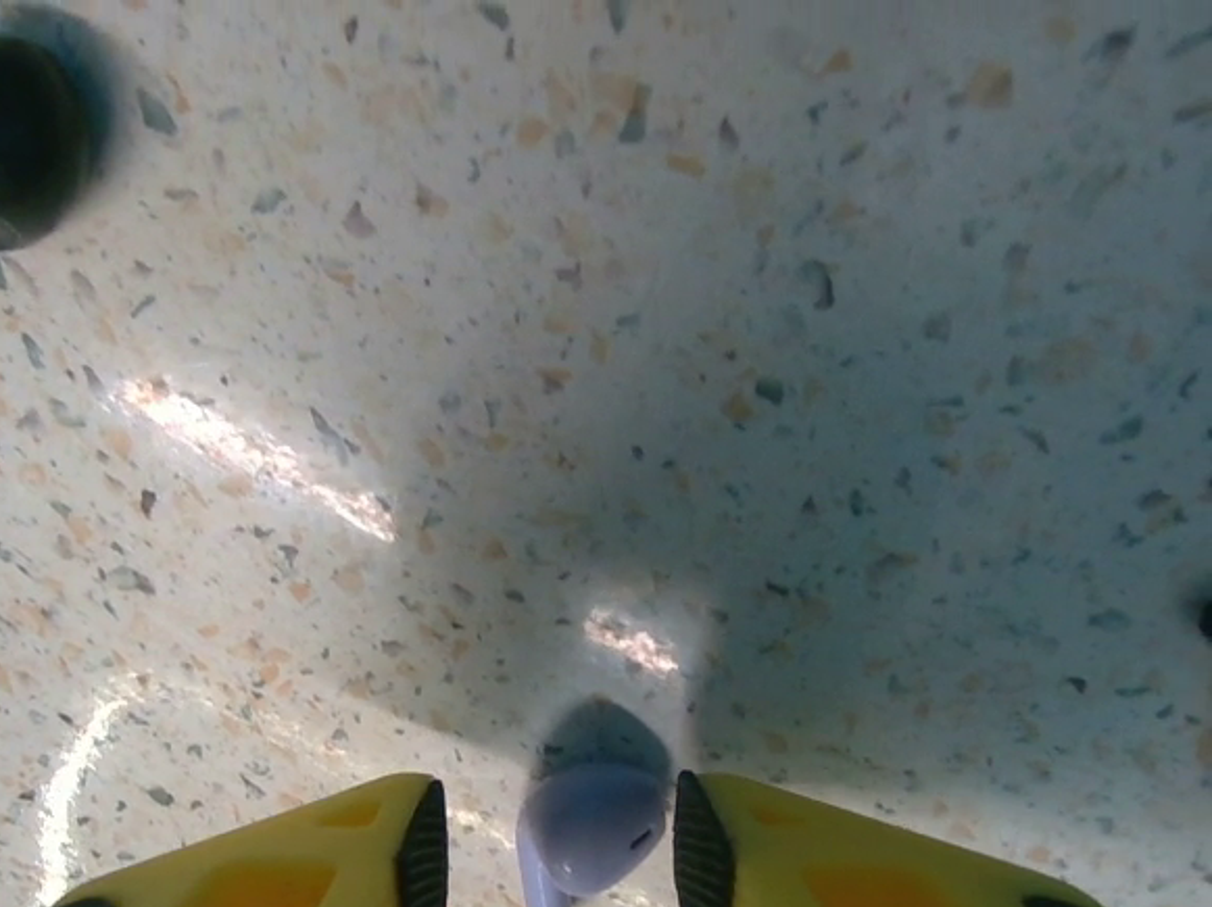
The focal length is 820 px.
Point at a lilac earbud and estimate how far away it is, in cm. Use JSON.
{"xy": [593, 818], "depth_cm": 9.5}
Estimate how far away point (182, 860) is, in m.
0.07
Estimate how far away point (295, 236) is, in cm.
7.9
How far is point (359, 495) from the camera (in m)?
0.09
